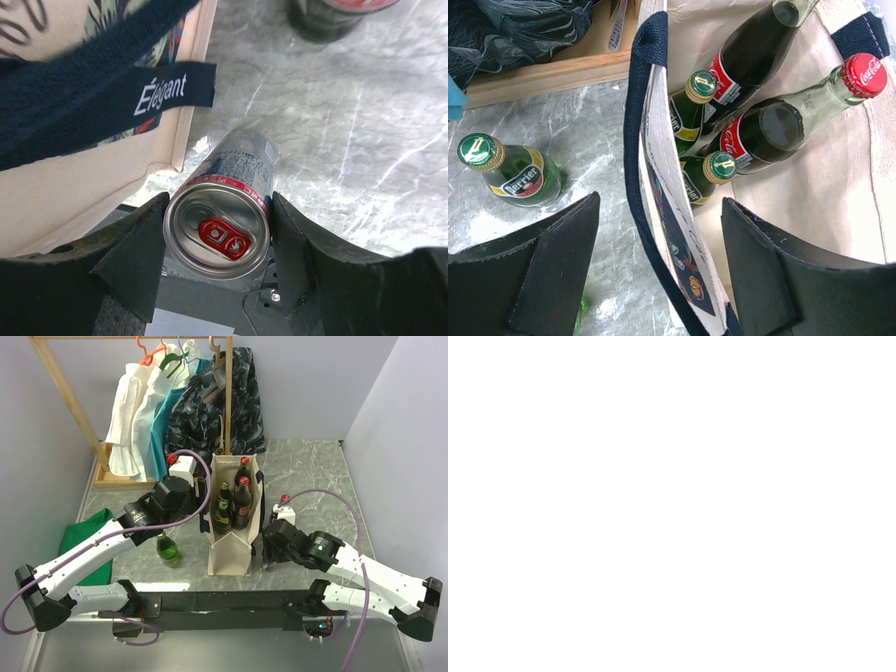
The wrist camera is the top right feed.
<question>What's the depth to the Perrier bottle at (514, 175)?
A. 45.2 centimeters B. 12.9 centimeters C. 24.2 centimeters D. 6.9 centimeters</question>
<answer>C.</answer>
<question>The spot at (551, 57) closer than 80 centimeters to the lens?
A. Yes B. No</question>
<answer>A.</answer>
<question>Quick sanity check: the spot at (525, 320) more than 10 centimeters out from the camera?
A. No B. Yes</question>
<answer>A.</answer>
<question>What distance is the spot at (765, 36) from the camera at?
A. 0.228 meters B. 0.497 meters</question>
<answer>A.</answer>
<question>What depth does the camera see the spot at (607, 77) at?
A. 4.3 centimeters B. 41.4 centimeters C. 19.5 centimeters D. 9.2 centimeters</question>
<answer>B.</answer>
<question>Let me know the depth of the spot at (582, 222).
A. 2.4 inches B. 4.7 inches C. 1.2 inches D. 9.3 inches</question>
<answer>B.</answer>
